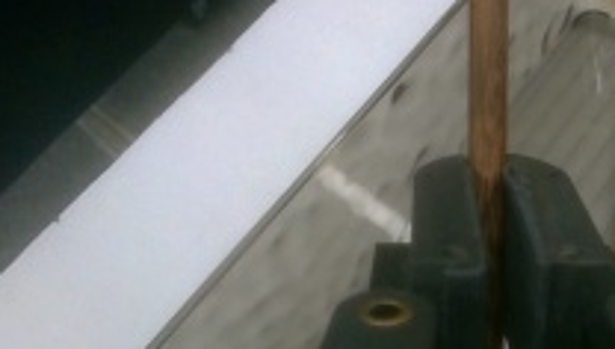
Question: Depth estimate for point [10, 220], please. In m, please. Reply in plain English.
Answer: The camera is separated from point [10, 220] by 1.356 meters.

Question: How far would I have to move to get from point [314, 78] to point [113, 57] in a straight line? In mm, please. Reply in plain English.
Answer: The distance of point [314, 78] from point [113, 57] is about 1051 millimeters.

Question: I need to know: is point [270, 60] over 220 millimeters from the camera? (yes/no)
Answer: Yes.

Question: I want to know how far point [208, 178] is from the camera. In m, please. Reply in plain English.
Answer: The camera sees point [208, 178] at a depth of 0.328 meters.

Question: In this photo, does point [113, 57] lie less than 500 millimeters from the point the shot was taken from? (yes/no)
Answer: No.

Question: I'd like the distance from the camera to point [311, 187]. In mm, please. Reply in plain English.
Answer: Point [311, 187] appears at a camera distance of 215 millimeters.

